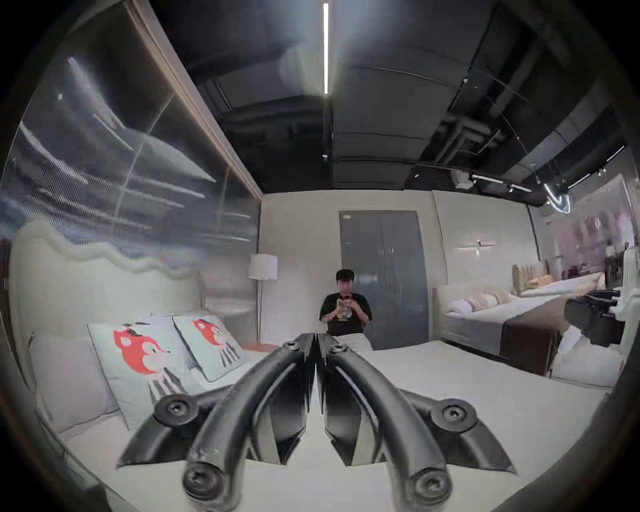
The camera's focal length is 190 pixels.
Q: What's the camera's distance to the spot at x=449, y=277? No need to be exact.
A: 2.9 meters
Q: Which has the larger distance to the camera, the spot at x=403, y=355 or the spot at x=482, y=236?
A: The spot at x=482, y=236
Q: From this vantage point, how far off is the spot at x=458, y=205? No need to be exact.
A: 3.1 meters
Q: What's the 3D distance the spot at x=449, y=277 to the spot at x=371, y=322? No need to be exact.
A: 1.6 meters
